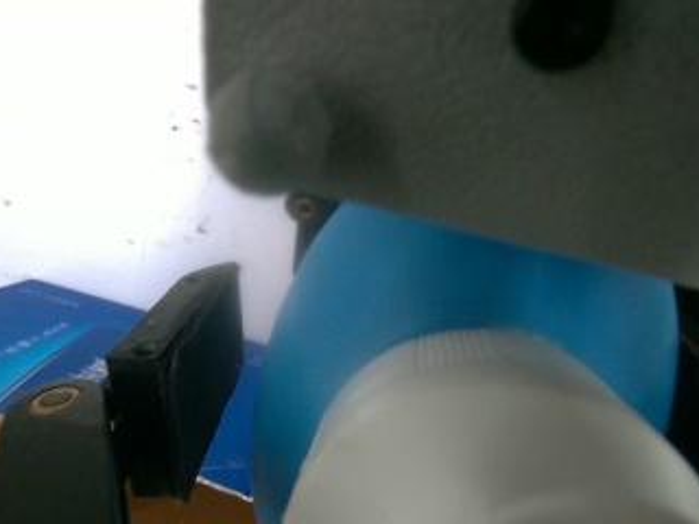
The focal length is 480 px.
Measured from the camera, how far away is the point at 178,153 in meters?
0.350

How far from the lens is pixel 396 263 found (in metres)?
0.072

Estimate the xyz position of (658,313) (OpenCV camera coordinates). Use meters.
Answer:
(0.049, 0.008, 0.074)

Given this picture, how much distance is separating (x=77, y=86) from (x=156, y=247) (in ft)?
0.425

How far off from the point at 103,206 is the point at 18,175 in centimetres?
7.1

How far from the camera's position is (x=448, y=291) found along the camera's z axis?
0.226 feet

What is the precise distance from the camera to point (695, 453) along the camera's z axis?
0.074 meters

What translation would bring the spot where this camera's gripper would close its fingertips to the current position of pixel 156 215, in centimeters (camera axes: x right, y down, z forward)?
(-15.7, -4.3, 24.7)

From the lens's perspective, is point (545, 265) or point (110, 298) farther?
point (110, 298)

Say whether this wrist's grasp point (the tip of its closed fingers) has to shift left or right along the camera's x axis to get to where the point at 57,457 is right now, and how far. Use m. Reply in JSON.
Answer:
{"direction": "left", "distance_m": 0.044}

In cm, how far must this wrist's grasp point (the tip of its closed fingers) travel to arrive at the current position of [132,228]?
30.9

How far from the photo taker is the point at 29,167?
36.0cm

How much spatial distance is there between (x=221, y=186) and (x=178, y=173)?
0.112ft

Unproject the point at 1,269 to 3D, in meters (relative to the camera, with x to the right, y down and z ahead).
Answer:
(-0.281, 0.006, 0.380)

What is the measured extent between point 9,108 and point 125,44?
0.104 metres

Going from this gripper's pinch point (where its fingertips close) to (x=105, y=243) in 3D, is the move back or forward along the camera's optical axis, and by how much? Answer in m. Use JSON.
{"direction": "forward", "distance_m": 0.255}

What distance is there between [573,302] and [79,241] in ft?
1.273

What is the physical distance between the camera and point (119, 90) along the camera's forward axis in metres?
0.343

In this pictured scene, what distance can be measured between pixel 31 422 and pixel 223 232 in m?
0.306

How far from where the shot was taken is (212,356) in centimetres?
8.9

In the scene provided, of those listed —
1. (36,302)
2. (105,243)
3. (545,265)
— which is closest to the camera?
(545,265)

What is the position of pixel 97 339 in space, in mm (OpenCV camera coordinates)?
(-166, 51, 310)

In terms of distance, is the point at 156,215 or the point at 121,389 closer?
the point at 121,389

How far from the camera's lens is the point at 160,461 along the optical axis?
0.076 meters

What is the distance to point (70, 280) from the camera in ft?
1.237

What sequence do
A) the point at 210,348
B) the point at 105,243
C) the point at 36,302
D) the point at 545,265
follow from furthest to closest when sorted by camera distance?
the point at 105,243, the point at 36,302, the point at 210,348, the point at 545,265

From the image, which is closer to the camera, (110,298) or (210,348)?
(210,348)
